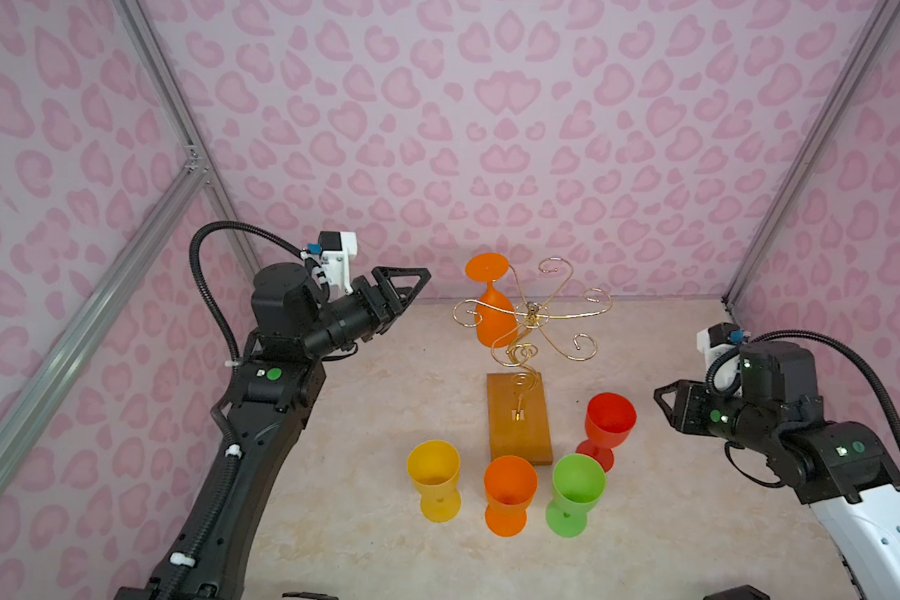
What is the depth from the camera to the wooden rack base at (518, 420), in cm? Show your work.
Edges: (488, 421), (547, 418)
Actual span ≈ 12.2 cm
Apparent span = √((547 − 488)² + (421 − 418)²) = 59 px
Focal length ≈ 480 px
Distance from the camera = focal length × actual span / apparent span = 480 × 12.2 / 59 = 99.3 cm
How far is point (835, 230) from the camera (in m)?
0.93
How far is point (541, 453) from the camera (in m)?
0.95
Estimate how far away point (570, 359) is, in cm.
69.5
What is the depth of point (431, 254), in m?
1.15
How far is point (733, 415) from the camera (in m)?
0.57
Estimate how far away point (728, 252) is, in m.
1.16
